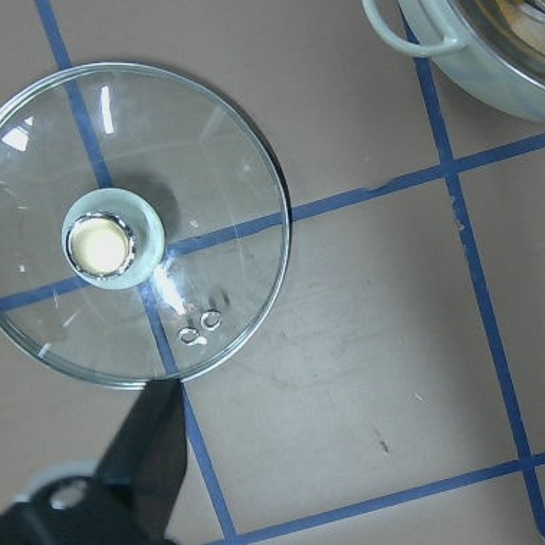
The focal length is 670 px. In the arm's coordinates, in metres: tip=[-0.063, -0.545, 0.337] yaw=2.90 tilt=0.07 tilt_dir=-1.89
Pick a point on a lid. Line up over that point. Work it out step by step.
Lid: at (125, 210)
Going straight down, the gripper lands at: (360, 220)
Gap right in the image ≈ -0.156 m
Gap up in the image ≈ 0.014 m
Image right, in the arm's axes = (cos(yaw), sin(yaw)) = (cos(2.90), sin(2.90)) = (-0.971, 0.239)
Image up, in the arm's axes = (-sin(yaw), cos(yaw)) = (-0.239, -0.971)
Move = gap right × image right + gap up × image up = -0.156 × (-0.971, 0.239) + 0.014 × (-0.239, -0.971) = (0.148, -0.051) m
Goal = tip + move = (-0.063, -0.545) + (0.148, -0.051) = (0.085, -0.596) m
Distance to move = √(0.148² + (-0.051)²) = 0.157 m
Lined up to begin with (within 0.02 m)? 0.157 ≥ 0.02, so no
